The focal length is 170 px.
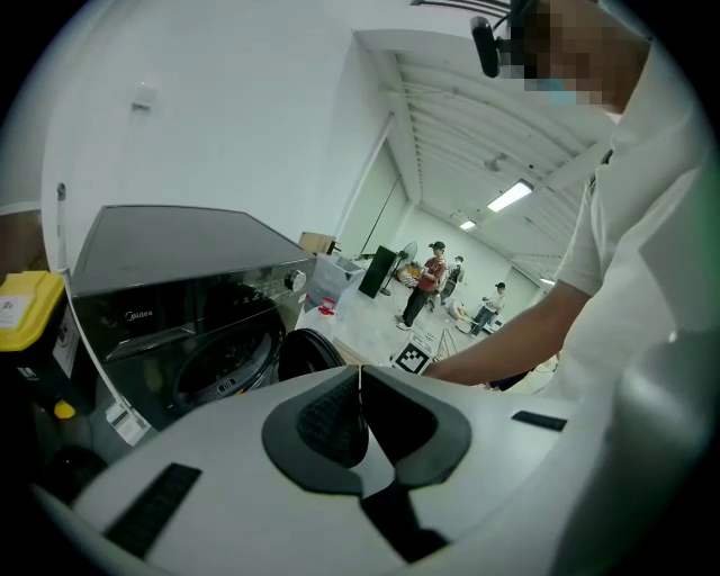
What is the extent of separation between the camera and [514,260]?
3.72m

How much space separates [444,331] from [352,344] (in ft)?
7.74

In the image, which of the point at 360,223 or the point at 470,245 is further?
the point at 470,245

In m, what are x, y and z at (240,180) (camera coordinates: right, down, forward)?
(-0.657, -0.586, 0.732)

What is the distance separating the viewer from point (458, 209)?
371.6 centimetres

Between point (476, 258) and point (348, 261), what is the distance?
407.6cm

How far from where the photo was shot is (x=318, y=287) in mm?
1736

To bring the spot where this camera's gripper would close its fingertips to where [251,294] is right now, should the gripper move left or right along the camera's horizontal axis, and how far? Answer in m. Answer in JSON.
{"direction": "left", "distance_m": 0.255}

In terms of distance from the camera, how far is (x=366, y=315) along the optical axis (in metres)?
2.67

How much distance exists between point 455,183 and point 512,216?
4.021ft

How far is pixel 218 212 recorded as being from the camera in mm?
554

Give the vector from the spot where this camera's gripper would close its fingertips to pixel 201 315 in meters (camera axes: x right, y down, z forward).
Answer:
(-0.308, 0.002, 0.144)

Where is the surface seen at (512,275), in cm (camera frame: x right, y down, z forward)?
(439.7, -33.7, 392.2)

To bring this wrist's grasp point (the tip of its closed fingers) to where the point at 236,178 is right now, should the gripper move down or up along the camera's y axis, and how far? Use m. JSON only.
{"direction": "up", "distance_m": 0.641}

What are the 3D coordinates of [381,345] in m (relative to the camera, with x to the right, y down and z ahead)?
(0.293, 0.777, 2.146)

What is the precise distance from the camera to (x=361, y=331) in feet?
7.37

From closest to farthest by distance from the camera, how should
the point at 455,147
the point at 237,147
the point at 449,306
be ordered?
the point at 237,147
the point at 455,147
the point at 449,306

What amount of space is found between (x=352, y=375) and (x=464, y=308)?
5.22 meters

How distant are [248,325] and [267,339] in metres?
0.23

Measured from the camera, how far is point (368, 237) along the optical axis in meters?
3.47

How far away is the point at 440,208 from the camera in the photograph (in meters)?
4.28

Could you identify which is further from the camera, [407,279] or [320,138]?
[407,279]

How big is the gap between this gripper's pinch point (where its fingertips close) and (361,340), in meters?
2.08

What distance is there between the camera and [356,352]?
168.3cm

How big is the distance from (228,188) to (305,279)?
0.76 m

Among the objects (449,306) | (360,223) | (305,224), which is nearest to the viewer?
(305,224)
